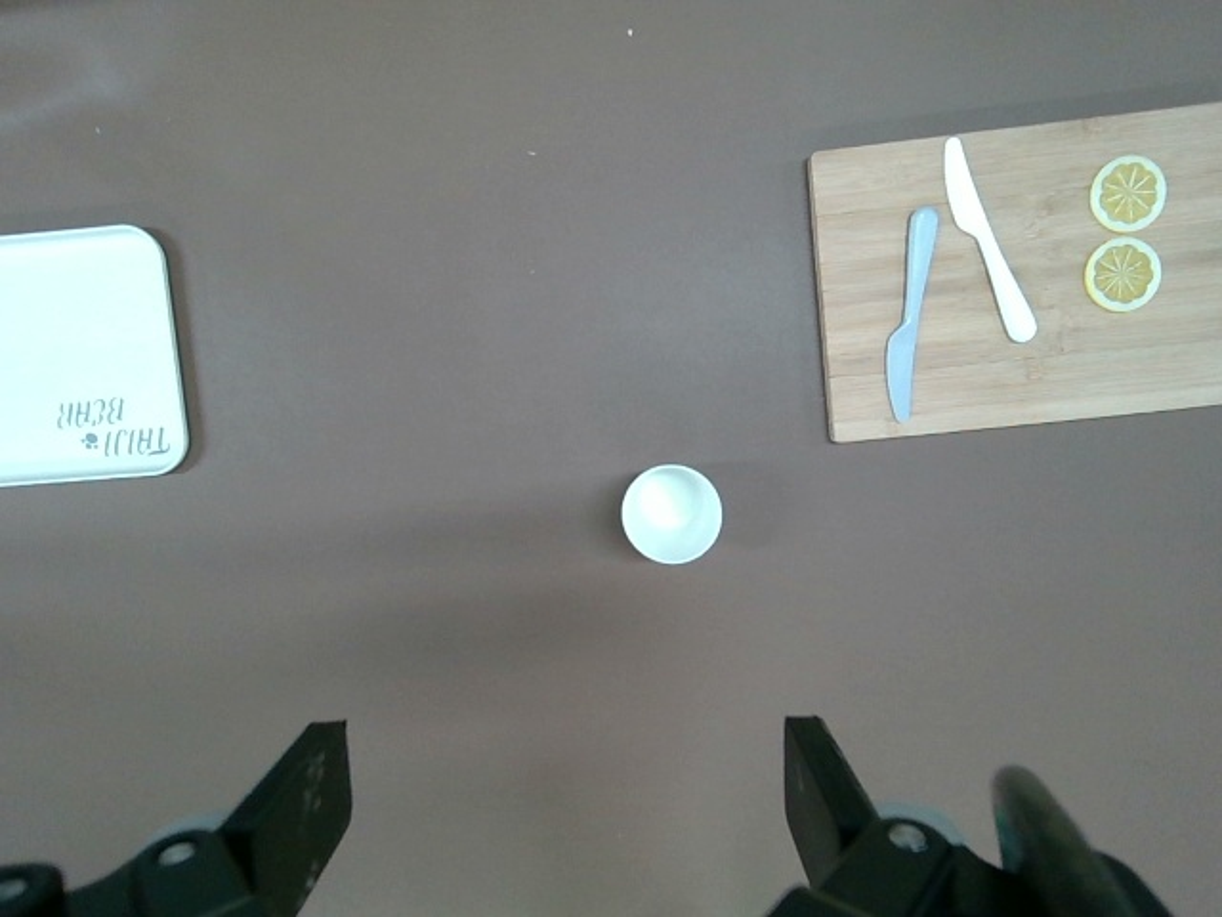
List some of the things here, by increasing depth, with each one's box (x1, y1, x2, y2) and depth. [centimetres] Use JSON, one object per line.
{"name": "lemon slice", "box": [1090, 155, 1167, 233], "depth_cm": 58.7}
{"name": "lemon slice", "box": [1085, 237, 1161, 311], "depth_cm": 59.2}
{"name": "white knife", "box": [943, 138, 1037, 344], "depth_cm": 59.4}
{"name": "light blue knife", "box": [886, 206, 939, 422], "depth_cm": 59.6}
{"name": "wooden cutting board", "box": [810, 103, 1222, 441], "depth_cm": 60.0}
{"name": "white cup", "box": [621, 464, 722, 564], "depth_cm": 60.9}
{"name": "white tray", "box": [0, 225, 187, 487], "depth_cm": 65.7}

